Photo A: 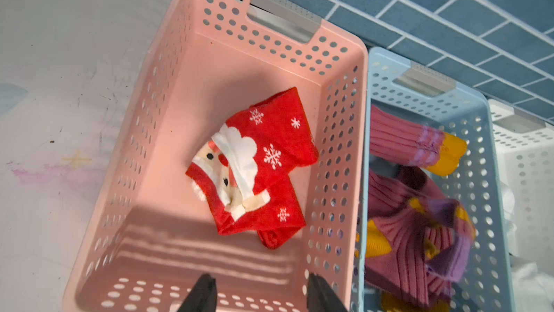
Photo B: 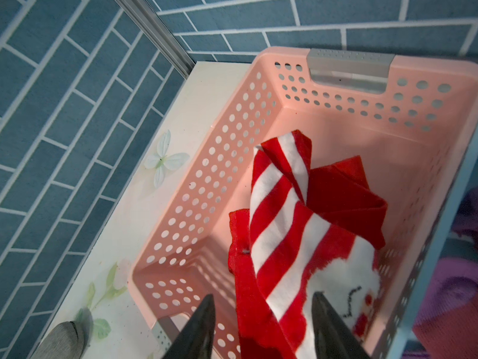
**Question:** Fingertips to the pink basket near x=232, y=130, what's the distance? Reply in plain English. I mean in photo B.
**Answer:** I estimate 19.3 centimeters.

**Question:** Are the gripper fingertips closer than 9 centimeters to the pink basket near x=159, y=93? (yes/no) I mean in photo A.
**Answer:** No

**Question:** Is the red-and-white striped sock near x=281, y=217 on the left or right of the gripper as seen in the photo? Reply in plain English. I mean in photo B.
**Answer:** It's right for the red-and-white striped sock near x=281, y=217.

